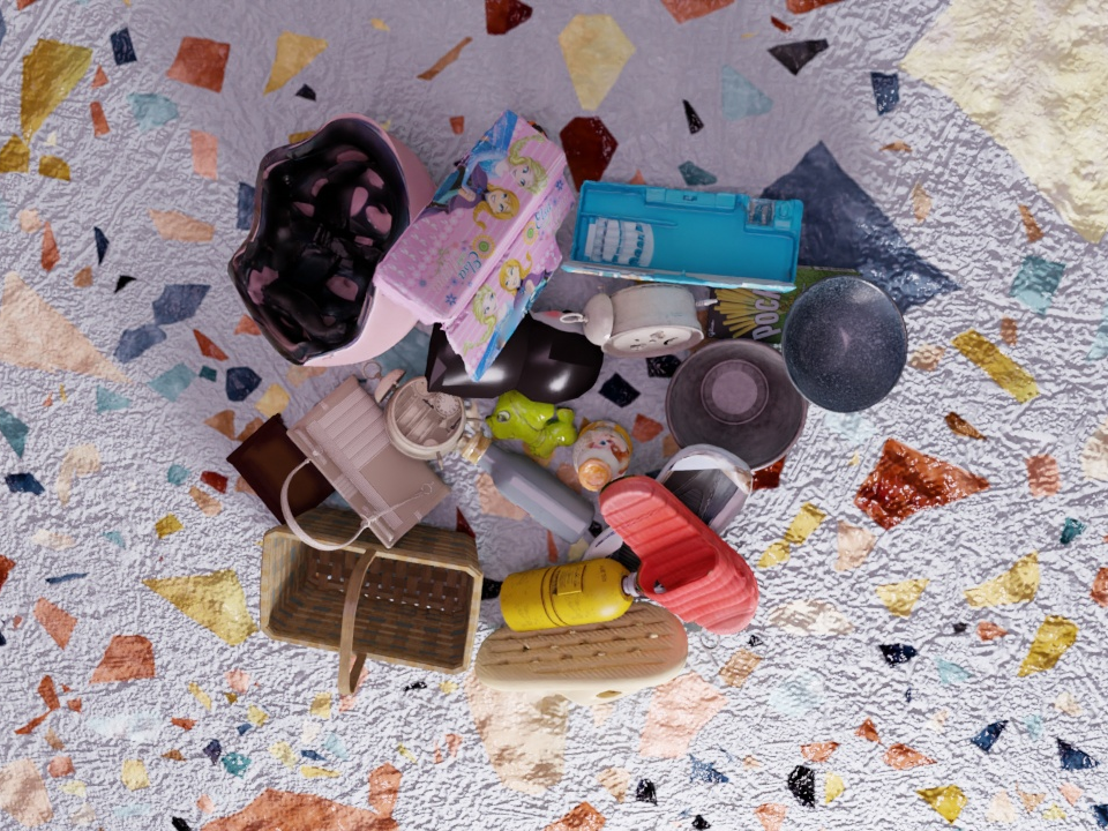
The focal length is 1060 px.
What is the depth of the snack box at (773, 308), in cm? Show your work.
Endpoints: (706, 316), (859, 275)
Real size ≈ 16.6 cm
Size in the image = sqrt((859 - 706)^2 + (316 - 275)^2) = 158 px
Depth = focal length * real size / size in the image = 1060 * 16.6 / 158 = 111.4 cm
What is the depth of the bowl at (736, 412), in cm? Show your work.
Endpoints: (664, 404), (808, 404)
Real size ≈ 15.3 cm
Size in the image = 808 - 664 = 144 px
Depth = focal length * real size / size in the image = 1060 * 15.3 / 144 = 112.6 cm
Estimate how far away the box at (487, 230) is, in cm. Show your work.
Endpoints: (561, 149), (422, 323)
Real size ≈ 21.2 cm
Size in the image = sqrt((561 - 422)^2 + (323 - 149)^2) = 223 px
Depth = focal length * real size / size in the image = 1060 * 21.2 / 223 = 100.8 cm
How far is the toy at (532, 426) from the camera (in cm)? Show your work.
Endpoints: (490, 414), (575, 440)
Real size ≈ 10.0 cm
Size in the image = sqrt((575 - 490)^2 + (440 - 414)^2) = 89 px
Depth = focal length * real size / size in the image = 1060 * 10.0 / 89 = 119.1 cm
